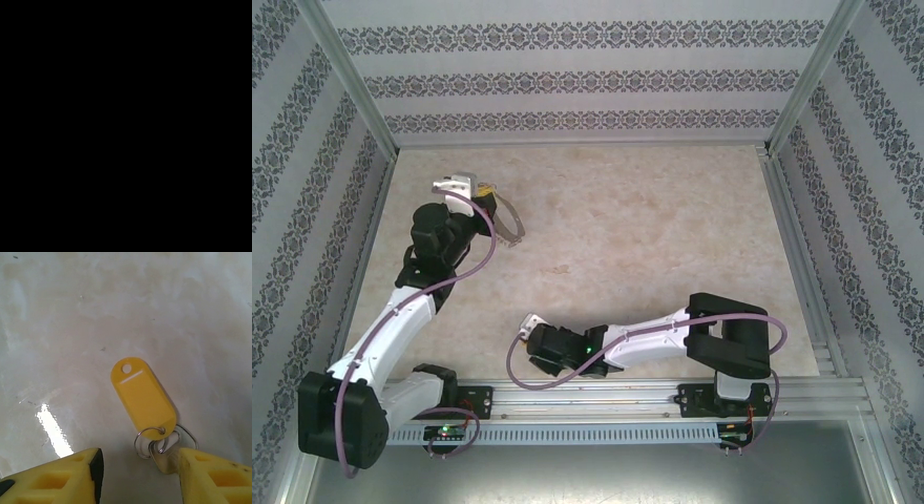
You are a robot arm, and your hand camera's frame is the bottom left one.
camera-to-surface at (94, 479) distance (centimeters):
8.2
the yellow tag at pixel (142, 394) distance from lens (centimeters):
10.8
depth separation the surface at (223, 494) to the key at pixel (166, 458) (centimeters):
5.1
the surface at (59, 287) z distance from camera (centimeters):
13.2
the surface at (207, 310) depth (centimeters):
12.3
